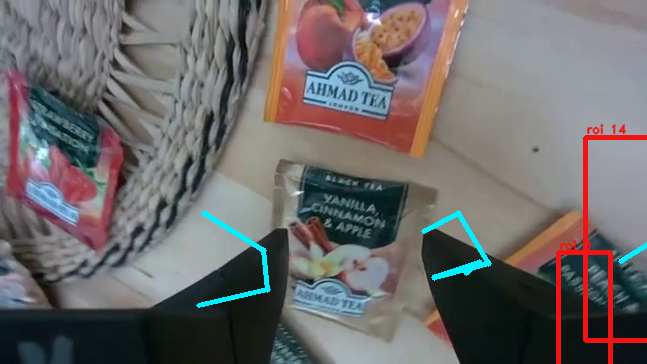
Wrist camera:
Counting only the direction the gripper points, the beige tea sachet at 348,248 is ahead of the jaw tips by 26mm.
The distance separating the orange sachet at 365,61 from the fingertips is 63mm.
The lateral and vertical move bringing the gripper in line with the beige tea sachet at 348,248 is 1mm to the left and 19mm down.
